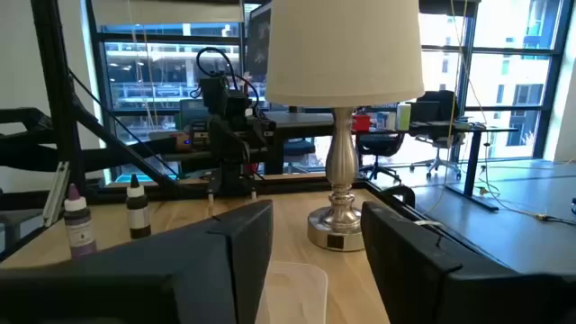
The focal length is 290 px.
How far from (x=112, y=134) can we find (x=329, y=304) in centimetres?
60.6

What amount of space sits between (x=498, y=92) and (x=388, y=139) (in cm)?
203.2

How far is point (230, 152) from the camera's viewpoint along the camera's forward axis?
0.675 m

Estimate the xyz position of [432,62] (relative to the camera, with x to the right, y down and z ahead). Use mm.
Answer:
(1712, -1232, 3575)

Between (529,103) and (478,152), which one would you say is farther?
(529,103)

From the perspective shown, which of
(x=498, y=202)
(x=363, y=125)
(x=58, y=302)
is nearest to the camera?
(x=58, y=302)

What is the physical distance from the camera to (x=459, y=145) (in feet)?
11.662

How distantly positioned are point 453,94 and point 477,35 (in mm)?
1304

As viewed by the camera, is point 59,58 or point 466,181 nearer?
point 59,58

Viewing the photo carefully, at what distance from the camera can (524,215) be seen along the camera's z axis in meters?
2.636

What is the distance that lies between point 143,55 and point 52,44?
2.716 m

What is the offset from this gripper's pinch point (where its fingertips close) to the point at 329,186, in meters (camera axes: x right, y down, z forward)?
(0.090, 0.047, 0.692)

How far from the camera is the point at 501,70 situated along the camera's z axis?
383.4cm

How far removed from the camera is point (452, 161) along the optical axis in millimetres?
3609

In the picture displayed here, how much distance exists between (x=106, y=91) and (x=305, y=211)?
307.3cm

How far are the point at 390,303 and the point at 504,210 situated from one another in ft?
10.961

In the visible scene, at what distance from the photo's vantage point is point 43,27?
57.7 centimetres

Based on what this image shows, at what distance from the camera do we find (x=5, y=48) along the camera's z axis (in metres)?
2.322

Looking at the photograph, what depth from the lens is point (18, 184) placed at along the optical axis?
2.609 m

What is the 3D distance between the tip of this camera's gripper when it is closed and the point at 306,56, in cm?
29.4

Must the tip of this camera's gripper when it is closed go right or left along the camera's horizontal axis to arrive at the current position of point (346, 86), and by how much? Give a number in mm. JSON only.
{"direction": "right", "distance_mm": 54}

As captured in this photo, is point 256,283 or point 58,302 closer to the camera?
point 58,302

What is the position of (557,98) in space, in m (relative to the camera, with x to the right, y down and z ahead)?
(3.676, -0.892, 4.028)

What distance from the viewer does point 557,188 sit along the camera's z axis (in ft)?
10.680

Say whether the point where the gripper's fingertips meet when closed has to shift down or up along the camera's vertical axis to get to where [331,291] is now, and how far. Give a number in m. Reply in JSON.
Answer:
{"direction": "down", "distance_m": 0.156}

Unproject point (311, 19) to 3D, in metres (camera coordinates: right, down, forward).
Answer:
(0.023, -0.174, 0.353)

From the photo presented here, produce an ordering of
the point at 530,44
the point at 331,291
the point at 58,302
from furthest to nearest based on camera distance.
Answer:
the point at 530,44, the point at 331,291, the point at 58,302
